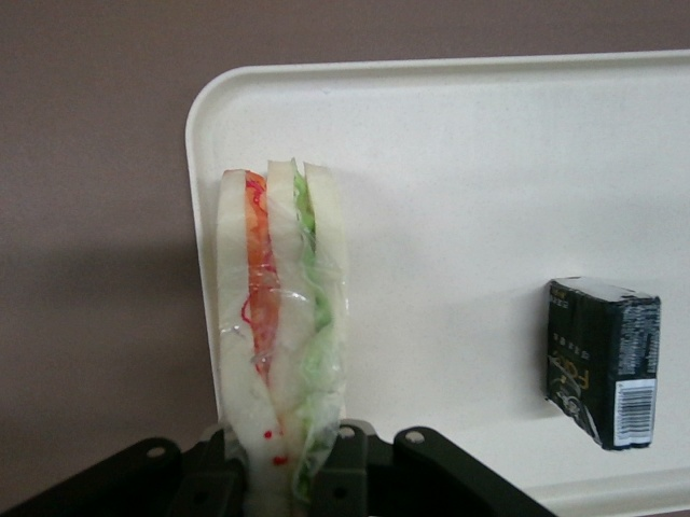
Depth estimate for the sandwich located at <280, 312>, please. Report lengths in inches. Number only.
4.2
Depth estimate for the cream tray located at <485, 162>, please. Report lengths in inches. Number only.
8.9
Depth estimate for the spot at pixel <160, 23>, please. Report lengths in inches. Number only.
8.2
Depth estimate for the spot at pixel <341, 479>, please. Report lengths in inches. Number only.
3.6
